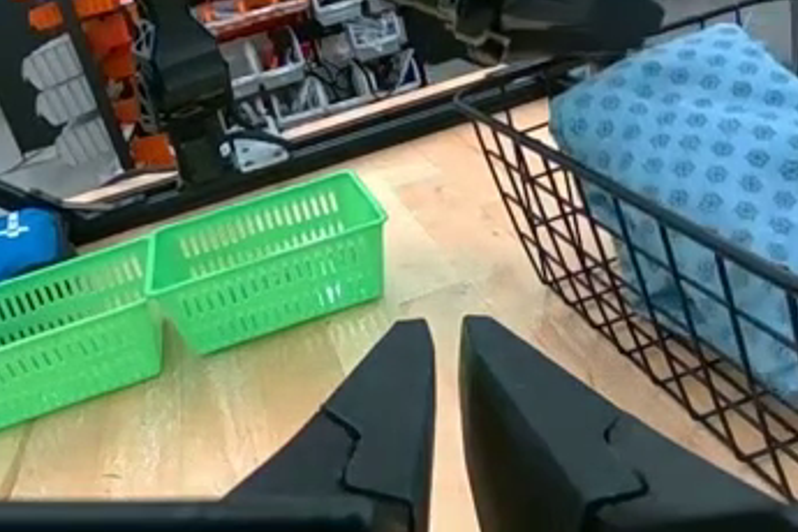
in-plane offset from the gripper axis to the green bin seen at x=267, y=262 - 2.8 in to the left and 4.9 in down
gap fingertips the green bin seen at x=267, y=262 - 13.4 in
